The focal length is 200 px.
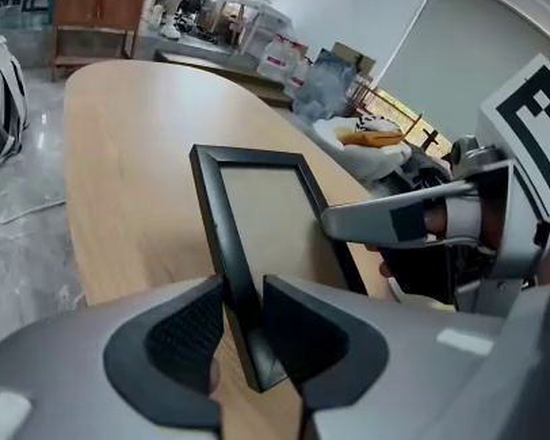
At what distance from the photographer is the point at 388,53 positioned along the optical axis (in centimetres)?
179.2

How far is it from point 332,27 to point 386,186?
83.24 inches

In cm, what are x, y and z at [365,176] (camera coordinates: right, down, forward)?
(72.9, -32.7, 158.5)

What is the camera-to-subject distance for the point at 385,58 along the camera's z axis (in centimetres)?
183.7

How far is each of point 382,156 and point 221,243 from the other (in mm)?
1596

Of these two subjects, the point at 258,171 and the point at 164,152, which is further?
the point at 164,152

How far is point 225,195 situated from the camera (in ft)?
0.392

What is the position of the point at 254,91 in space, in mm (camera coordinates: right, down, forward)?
(-182, -1302, 1806)

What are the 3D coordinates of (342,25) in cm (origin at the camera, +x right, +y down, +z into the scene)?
(96.9, -237.8, 185.3)

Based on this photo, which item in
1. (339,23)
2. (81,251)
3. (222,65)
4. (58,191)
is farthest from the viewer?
(339,23)

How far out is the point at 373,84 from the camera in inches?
81.80

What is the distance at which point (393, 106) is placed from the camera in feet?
6.401

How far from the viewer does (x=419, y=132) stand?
1.953 meters

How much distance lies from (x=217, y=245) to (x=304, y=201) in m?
0.073

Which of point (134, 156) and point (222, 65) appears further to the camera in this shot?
point (222, 65)

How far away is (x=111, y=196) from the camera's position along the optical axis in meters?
0.163

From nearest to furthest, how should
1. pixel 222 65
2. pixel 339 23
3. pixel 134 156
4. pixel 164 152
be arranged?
pixel 134 156 → pixel 164 152 → pixel 222 65 → pixel 339 23

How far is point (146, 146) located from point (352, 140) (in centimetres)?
152.2

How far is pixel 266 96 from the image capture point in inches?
73.66

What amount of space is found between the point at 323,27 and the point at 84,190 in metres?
3.186

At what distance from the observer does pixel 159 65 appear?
0.409 metres

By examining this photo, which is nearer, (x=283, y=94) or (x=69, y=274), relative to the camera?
(x=69, y=274)

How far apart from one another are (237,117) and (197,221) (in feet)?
0.990
